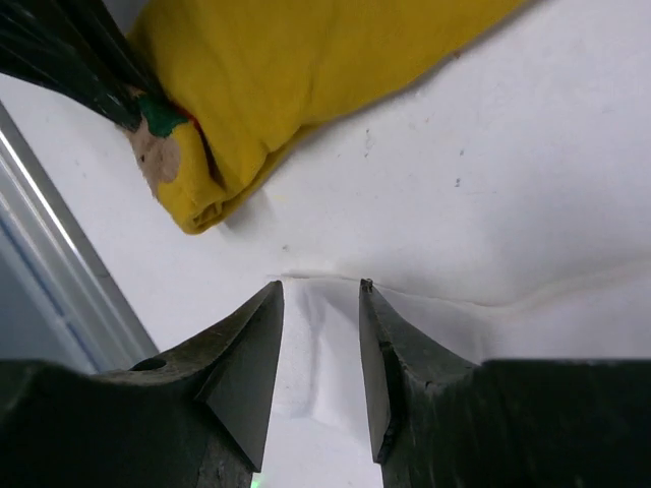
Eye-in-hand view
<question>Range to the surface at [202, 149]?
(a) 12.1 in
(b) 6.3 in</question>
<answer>(b)</answer>
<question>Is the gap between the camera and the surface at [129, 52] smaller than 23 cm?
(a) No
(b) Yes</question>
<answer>(b)</answer>
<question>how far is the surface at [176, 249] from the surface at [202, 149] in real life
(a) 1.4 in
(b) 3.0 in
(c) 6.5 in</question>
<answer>(b)</answer>
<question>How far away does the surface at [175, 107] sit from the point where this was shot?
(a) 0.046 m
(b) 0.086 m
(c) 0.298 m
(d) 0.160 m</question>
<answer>(d)</answer>
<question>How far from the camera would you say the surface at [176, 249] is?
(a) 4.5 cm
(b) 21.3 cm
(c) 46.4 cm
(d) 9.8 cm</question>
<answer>(b)</answer>
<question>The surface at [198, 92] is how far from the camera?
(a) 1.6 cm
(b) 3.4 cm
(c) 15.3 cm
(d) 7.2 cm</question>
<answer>(c)</answer>
